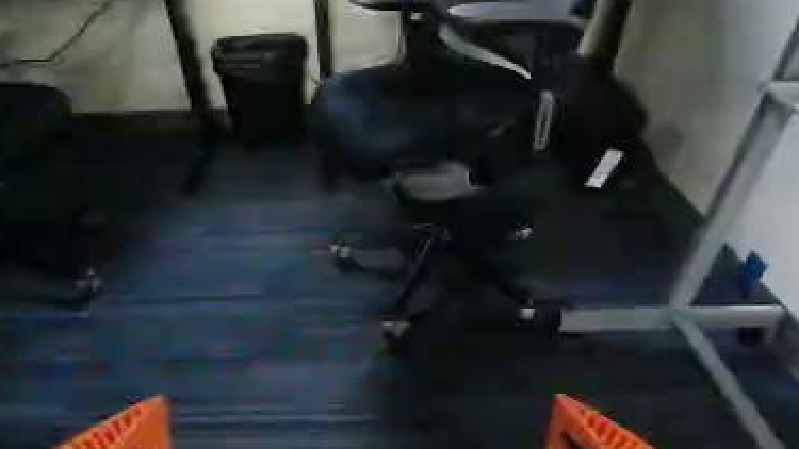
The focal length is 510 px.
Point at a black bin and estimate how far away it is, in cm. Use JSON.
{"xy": [258, 67], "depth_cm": 199.8}
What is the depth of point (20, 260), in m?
1.674
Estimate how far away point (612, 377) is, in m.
1.238
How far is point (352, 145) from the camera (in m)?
1.086
